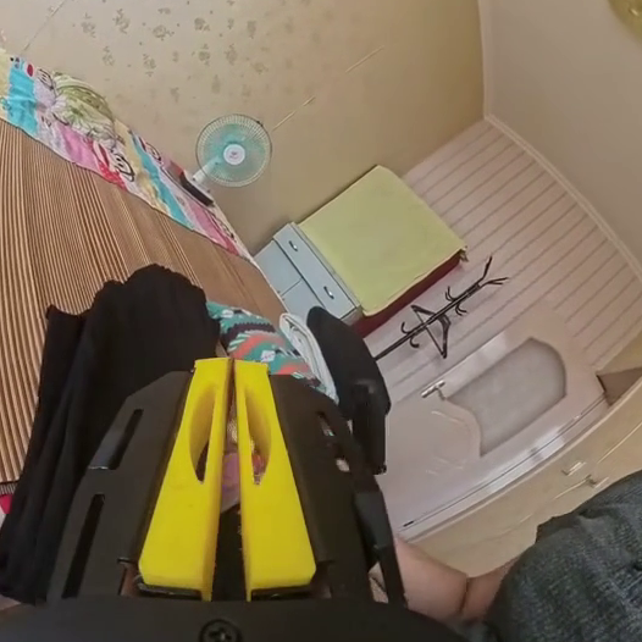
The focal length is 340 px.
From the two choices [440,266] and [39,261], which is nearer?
[39,261]

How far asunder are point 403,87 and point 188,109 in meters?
1.697

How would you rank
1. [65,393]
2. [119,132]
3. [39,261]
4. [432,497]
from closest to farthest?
[65,393]
[39,261]
[119,132]
[432,497]

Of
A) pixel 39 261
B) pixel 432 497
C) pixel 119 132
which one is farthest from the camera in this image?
pixel 432 497

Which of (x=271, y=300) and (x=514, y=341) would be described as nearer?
(x=271, y=300)

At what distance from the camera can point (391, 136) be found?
277.2 cm

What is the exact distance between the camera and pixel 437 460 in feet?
8.925

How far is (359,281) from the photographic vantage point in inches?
107.83

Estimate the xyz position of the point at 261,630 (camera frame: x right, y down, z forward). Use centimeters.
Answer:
(-0.6, 4.9, 4.0)

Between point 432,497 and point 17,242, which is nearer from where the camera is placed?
point 17,242

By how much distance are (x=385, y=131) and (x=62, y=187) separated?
8.733 ft

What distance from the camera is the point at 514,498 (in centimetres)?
155.7

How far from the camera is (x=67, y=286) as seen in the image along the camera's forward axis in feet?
1.475

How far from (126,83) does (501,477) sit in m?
3.695

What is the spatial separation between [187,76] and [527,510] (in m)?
2.669

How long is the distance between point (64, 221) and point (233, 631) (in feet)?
2.477

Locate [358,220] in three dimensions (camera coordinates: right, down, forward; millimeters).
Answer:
(329, -836, 2862)

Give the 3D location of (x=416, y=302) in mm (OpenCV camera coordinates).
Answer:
(809, -167, 2899)

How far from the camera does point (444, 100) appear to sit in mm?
2750

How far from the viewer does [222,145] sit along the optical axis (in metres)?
1.633

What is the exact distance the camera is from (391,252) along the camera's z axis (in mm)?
2752

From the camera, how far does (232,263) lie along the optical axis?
1394mm

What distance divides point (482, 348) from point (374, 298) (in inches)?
40.11
